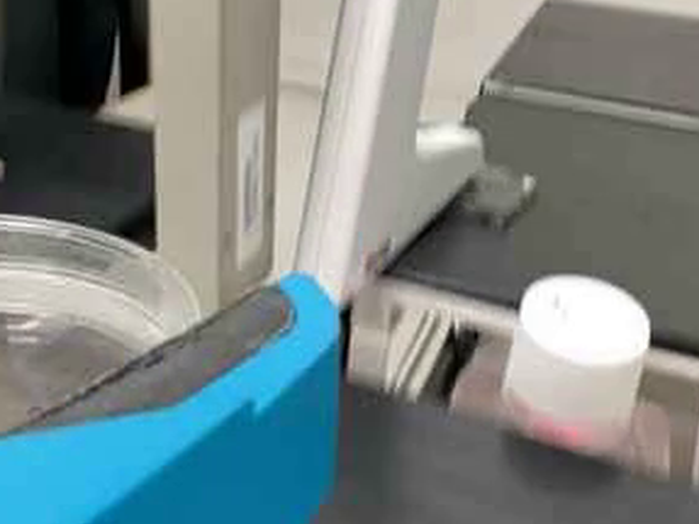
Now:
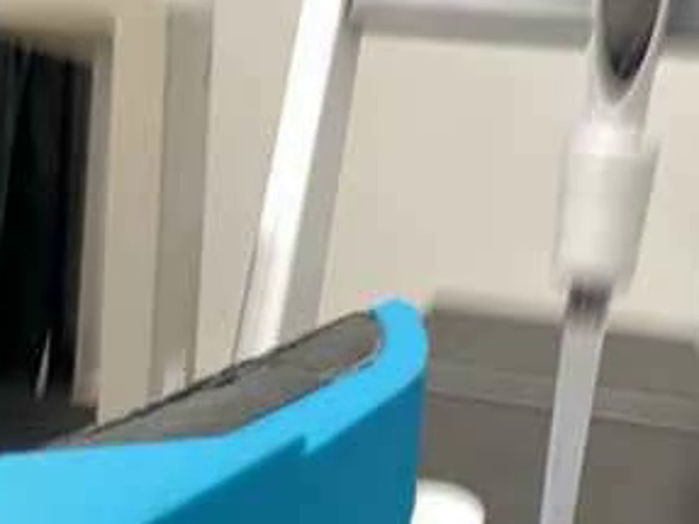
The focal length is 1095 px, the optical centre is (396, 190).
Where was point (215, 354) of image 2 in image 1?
[297, 47]
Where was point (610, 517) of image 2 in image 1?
out of view
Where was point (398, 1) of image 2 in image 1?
out of view
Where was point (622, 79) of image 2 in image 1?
out of view
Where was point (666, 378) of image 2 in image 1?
out of view
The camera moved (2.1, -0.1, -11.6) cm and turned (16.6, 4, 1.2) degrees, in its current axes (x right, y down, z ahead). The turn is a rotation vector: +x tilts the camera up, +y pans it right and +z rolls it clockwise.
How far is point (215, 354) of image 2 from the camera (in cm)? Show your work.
Match in image 1: (297, 47)
Lens distortion: small
Corrected for the turn = (297, 47) rotated by (-16.6, -4, -1.2) degrees = (218, 370)
Disparity in y = 370 - 354 = 16 px
Pixels from centre = 370 - 190 = 180 px
Depth = (focal length · move down - pixels from centre · move ahead) / disparity = (1095 · (-0.1) - 180 · (-11.6)) / 16 = (-109.5 - (-2088)) / 16 = 1978.5 / 16 = 123.7 cm
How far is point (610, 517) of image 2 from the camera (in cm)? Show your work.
Match in image 1: out of view, so can't triangulate
Depth ≈ 52.1 cm
